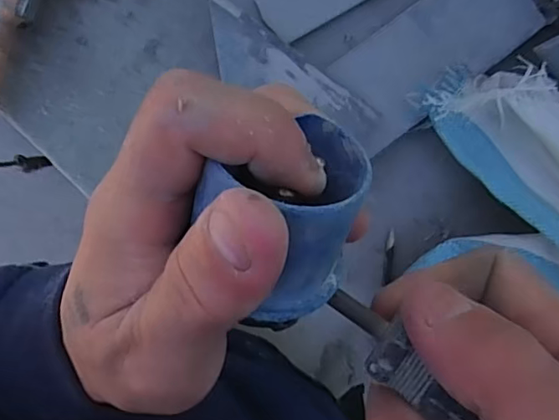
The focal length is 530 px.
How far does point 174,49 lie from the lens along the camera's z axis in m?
0.497

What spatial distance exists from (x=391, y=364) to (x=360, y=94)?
0.375 m

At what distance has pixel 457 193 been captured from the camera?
0.542 m

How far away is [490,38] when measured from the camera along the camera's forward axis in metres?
0.505

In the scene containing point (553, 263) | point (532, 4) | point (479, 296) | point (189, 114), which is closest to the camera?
point (189, 114)

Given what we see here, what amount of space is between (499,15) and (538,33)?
0.047 m

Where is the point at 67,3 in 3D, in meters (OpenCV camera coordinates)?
(-0.200, -0.195, 0.479)

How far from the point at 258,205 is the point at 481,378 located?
64 mm

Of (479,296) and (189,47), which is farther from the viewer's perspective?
(189,47)

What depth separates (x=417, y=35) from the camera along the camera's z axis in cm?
50.2

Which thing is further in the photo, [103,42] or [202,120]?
[103,42]

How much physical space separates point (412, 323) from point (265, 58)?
0.371 metres

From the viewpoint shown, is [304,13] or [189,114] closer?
[189,114]

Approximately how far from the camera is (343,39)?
50.4cm

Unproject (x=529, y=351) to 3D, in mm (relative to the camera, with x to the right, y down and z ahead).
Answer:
(55, 31, 124)

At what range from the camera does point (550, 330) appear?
15.0cm

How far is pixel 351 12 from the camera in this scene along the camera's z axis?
0.506 metres

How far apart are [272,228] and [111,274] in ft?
0.164

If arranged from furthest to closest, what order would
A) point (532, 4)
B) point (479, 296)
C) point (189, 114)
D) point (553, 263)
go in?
point (532, 4), point (553, 263), point (479, 296), point (189, 114)

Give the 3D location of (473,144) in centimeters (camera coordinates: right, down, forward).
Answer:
(16.7, -5.7, 47.0)

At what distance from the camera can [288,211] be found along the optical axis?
0.389 feet

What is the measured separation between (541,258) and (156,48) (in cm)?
39.0

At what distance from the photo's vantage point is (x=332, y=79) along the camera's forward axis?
49.6cm
